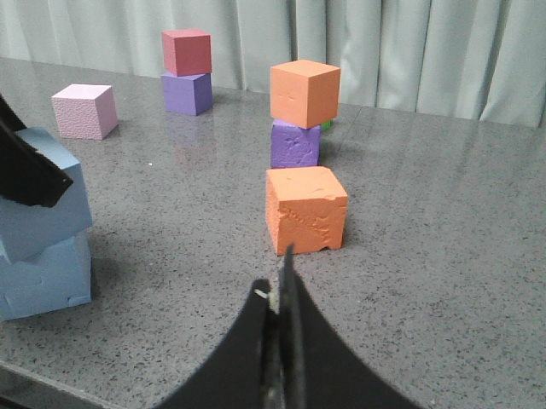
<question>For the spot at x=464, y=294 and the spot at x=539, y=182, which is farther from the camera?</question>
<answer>spot at x=539, y=182</answer>
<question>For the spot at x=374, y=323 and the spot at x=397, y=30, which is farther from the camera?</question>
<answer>spot at x=397, y=30</answer>
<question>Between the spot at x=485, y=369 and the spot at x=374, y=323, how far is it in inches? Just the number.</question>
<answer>3.0</answer>
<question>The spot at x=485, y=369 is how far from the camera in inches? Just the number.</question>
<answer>11.3</answer>
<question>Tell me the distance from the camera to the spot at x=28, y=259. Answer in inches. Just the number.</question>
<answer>11.7</answer>
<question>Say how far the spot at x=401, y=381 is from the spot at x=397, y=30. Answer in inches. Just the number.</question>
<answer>22.9</answer>
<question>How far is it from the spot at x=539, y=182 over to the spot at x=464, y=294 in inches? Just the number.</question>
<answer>10.3</answer>
